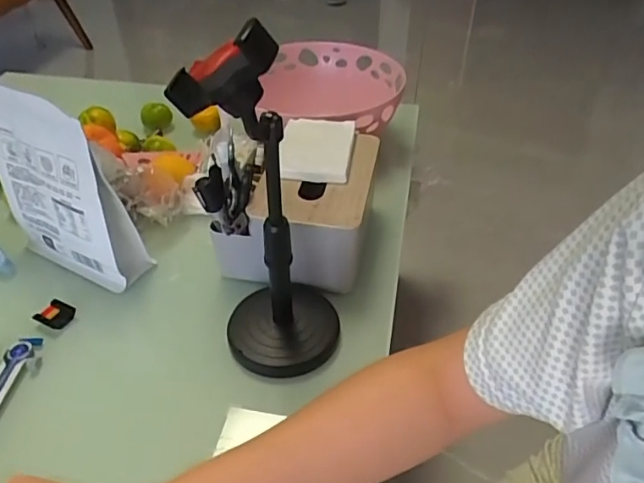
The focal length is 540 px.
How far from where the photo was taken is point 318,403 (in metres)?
0.350

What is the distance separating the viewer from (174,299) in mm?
692

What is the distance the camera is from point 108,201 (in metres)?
0.548

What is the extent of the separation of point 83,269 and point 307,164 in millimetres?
287

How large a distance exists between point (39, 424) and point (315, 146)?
0.412 m

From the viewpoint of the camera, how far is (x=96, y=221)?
1.803ft

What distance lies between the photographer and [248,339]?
1.703 ft

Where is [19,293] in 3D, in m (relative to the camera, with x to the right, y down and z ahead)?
(-0.345, 0.060, 0.611)

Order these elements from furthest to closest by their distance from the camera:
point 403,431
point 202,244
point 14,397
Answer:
point 202,244
point 14,397
point 403,431

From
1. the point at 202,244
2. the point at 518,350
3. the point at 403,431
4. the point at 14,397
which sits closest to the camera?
the point at 518,350

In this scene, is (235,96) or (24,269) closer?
(235,96)

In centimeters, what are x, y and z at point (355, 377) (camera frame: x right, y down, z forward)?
(2.3, 9.4, 37.0)

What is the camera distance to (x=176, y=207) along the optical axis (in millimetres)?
674

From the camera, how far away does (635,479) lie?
9.73 inches

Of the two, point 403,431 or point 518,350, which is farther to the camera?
point 403,431

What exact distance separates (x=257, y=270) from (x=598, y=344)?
39.4cm

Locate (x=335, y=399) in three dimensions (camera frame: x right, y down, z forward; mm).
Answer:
(9, 103, 349)

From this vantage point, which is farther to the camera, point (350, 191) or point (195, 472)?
point (350, 191)

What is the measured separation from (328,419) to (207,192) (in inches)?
11.01

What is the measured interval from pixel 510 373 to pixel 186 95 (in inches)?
10.28

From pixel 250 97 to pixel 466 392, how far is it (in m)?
0.240

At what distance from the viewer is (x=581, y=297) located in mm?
269

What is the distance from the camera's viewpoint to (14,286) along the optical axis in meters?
0.621
